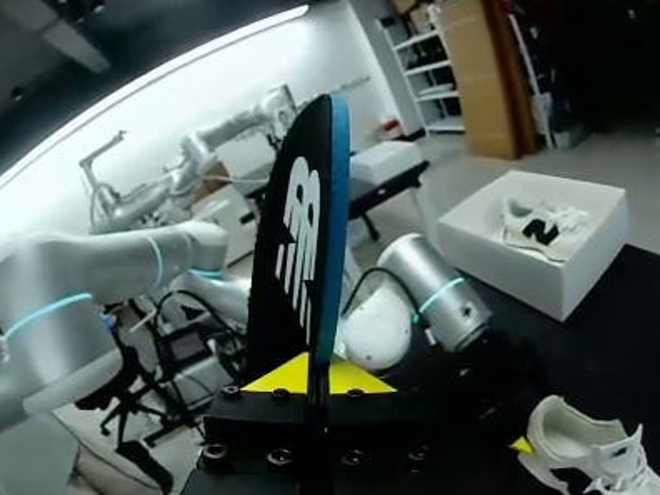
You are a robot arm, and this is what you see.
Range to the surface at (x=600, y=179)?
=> Approximately 219.3 cm.
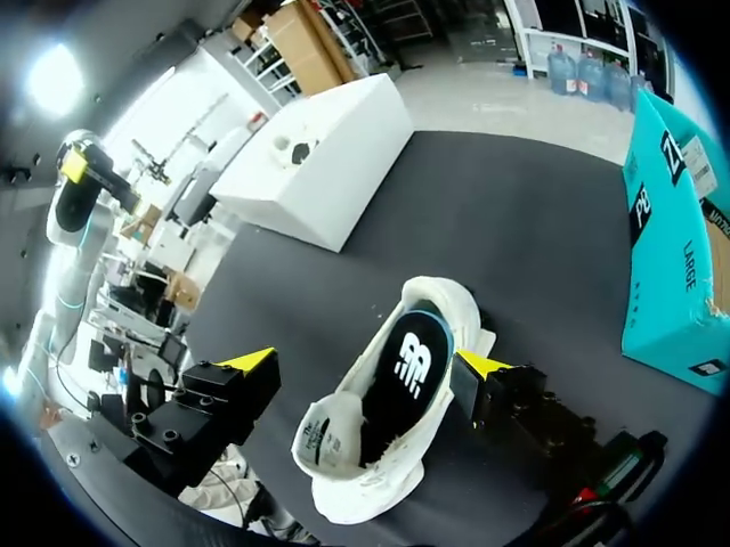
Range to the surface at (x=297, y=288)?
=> Approximately 38.2 cm.
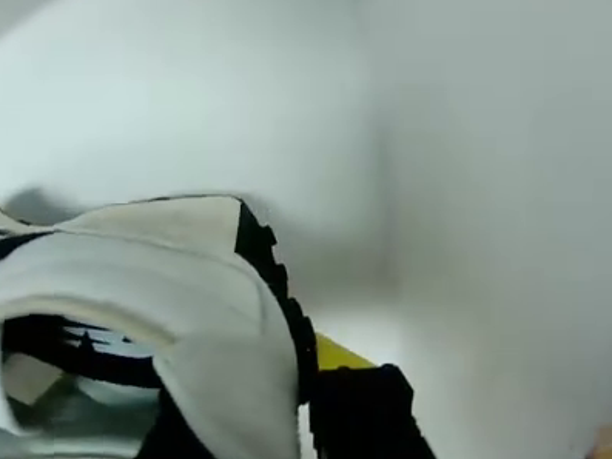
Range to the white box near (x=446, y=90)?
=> Approximately 14.4 cm.
